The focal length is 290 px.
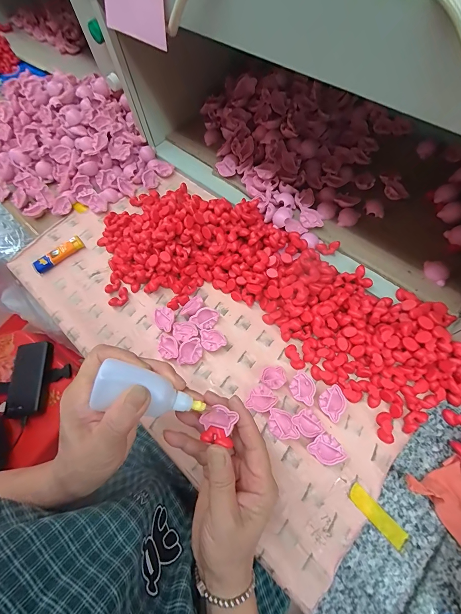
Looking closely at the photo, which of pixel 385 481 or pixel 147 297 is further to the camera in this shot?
pixel 147 297

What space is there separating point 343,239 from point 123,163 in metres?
0.39

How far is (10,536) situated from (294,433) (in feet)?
0.81

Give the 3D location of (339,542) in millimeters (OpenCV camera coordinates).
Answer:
(105, 228, 277)

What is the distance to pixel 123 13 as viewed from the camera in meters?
0.33

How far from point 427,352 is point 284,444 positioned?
0.19m

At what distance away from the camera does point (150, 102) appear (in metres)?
0.46

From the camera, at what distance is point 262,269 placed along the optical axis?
1.251 feet

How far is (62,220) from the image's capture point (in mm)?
485

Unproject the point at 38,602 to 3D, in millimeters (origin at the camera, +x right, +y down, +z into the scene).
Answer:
(-120, 184, 178)

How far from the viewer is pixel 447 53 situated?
0.17 m

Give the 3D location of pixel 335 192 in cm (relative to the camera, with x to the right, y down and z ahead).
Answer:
(16.0, -17.4, 43.6)

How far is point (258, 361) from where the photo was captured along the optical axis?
357mm

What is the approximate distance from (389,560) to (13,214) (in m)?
0.73

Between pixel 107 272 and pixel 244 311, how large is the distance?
0.22 metres

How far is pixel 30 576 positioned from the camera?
185mm

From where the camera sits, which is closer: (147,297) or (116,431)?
(116,431)

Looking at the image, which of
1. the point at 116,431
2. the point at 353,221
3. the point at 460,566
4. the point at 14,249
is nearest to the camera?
the point at 116,431

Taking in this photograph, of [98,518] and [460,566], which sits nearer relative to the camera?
[98,518]

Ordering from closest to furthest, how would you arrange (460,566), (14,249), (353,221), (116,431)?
(116,431)
(460,566)
(353,221)
(14,249)

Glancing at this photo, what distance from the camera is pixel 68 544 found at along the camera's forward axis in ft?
0.67

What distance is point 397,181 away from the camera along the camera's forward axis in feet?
1.44

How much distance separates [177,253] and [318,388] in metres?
0.25
